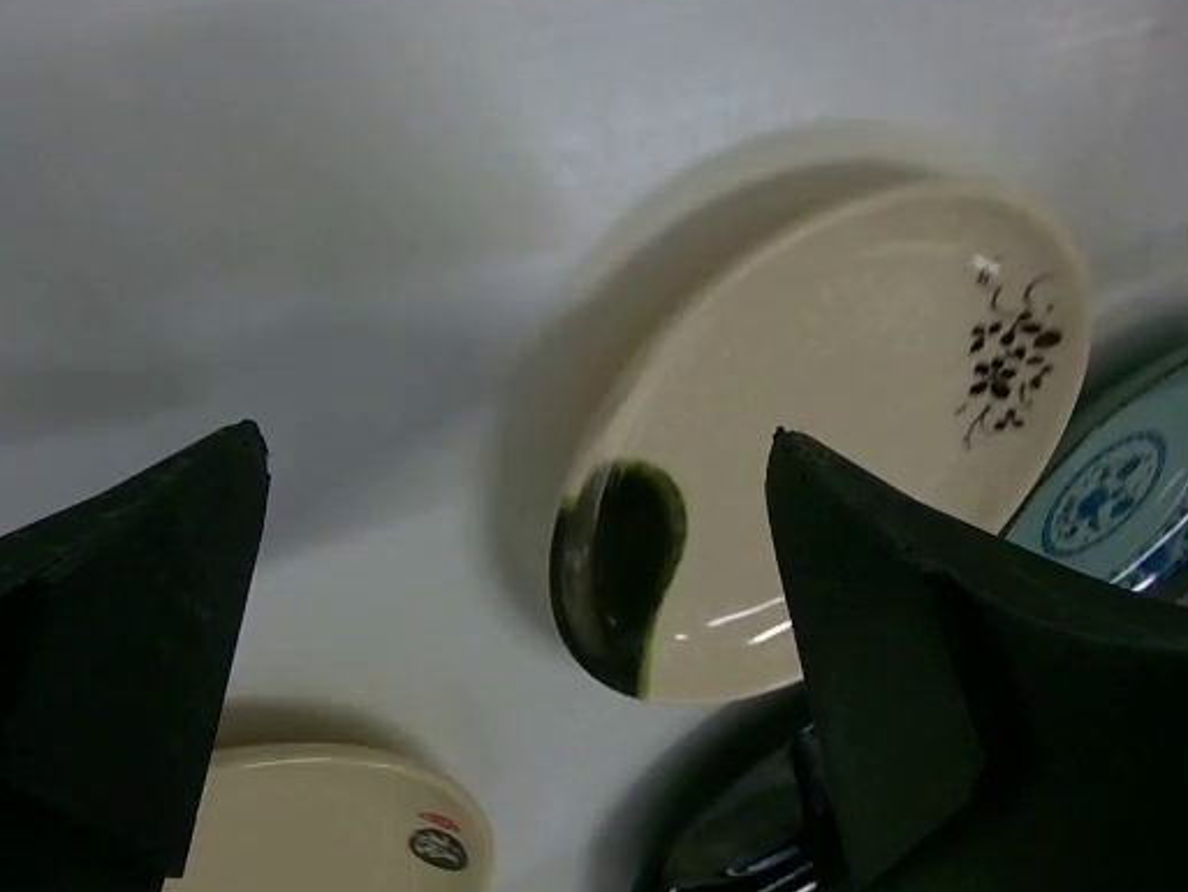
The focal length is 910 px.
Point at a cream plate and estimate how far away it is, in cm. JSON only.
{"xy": [906, 327], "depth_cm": 22.4}
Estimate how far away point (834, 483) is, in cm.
11.6
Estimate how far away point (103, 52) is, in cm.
12.6
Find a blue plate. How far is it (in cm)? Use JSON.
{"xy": [1163, 476], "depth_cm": 31.9}
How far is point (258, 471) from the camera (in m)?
0.144
